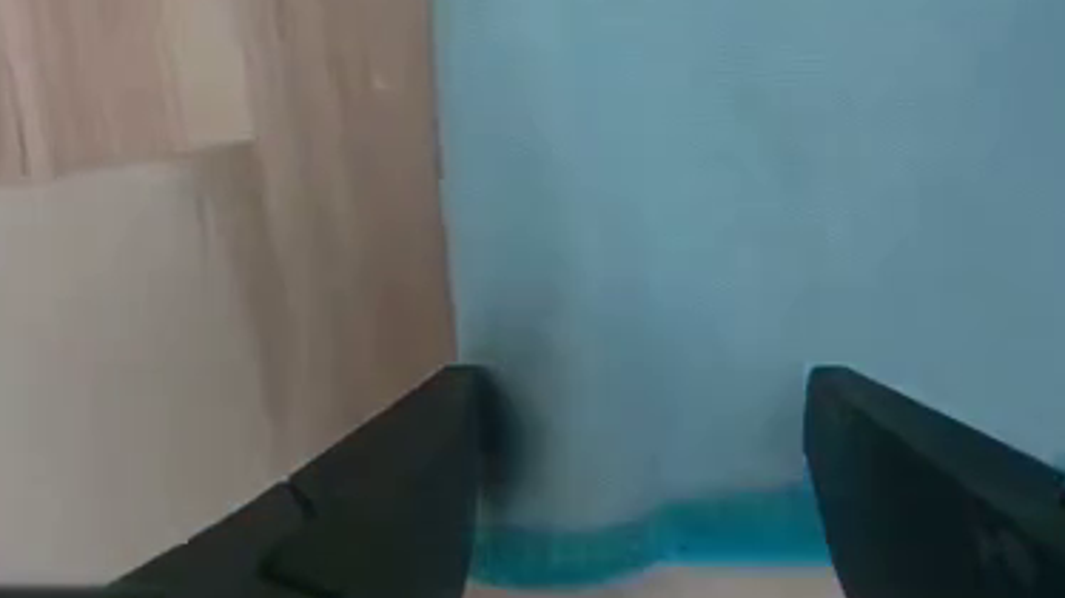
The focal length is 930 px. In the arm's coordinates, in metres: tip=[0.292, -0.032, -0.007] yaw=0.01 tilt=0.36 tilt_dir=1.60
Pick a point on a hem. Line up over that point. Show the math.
Hem: at (636, 545)
Spot straight below the gripper: (638, 390)
Offset right in the image: about 0.000 m
Offset up in the image: about -0.019 m
Image right, in the arm's axes = (cos(yaw), sin(yaw)) = (cos(0.01), sin(0.01)) = (1.000, 0.010)
Image up, in the arm's axes = (-sin(yaw), cos(yaw)) = (-0.010, 1.000)
Move = offset right * image right + offset up * image up = 0.000 * (1.000, 0.010) + (-0.019) * (-0.010, 1.000) = (0.000, -0.019) m
New position = tip + move = (0.292, -0.032) + (0.000, -0.019) = (0.292, -0.051) m
Length of the move = sqrt(0.000^2 + (-0.019)^2) = 0.019 m
Already lined up (within 0.02 m)? 0.019 < 0.02, so yes
